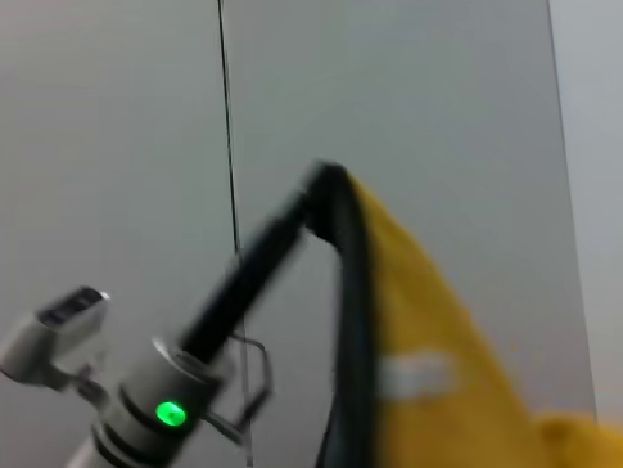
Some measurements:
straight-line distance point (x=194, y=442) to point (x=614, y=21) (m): 0.65
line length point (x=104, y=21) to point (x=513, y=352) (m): 0.59
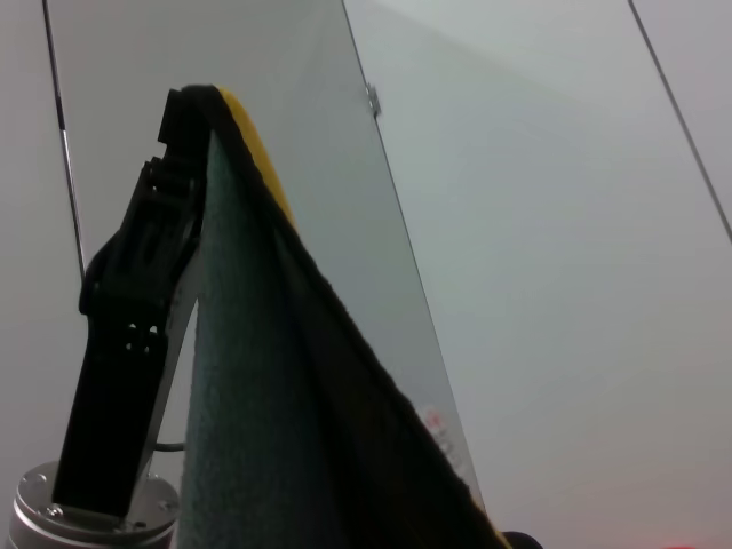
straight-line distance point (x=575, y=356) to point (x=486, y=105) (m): 0.30
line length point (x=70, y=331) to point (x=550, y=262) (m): 0.51
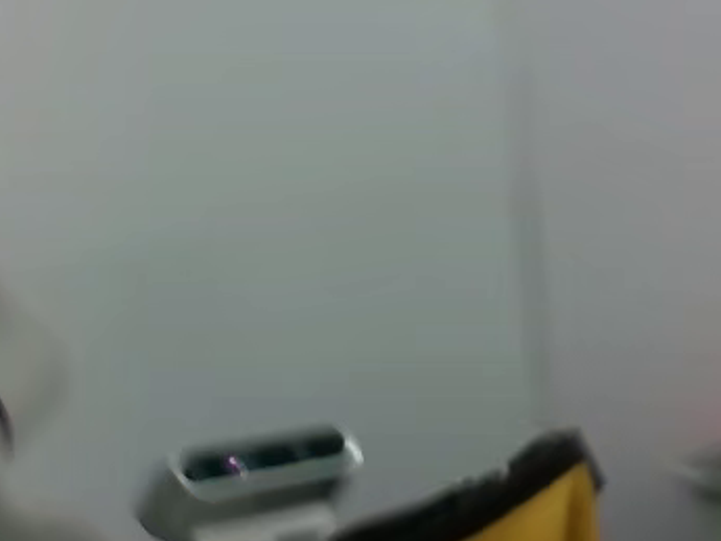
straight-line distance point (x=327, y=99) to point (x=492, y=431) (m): 0.25
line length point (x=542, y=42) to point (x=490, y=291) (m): 0.17
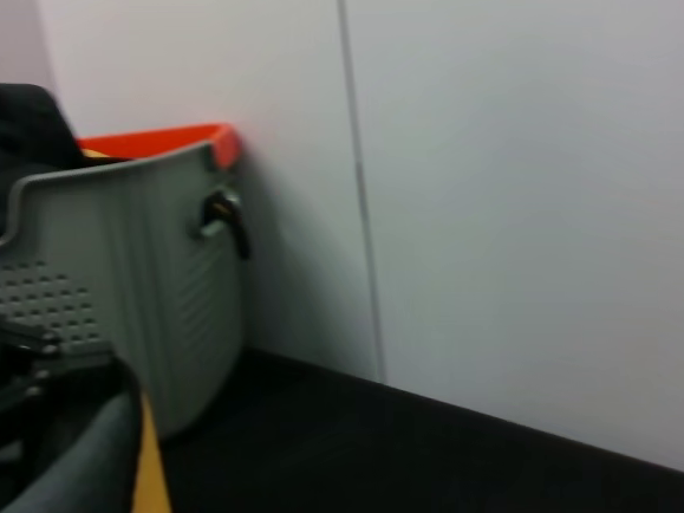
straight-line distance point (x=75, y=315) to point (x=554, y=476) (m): 0.28
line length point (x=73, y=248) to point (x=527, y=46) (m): 0.28
